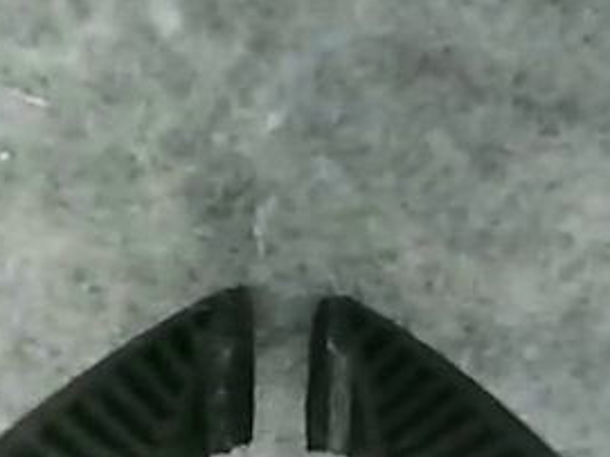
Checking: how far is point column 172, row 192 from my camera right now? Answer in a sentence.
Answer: The depth is 0.115 meters.
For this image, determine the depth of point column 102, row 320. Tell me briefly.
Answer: Close to 0.123 meters.
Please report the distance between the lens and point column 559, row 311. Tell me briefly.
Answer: Somewhere near 0.121 meters.
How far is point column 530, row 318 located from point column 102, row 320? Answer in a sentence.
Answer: It's about 0.051 meters.
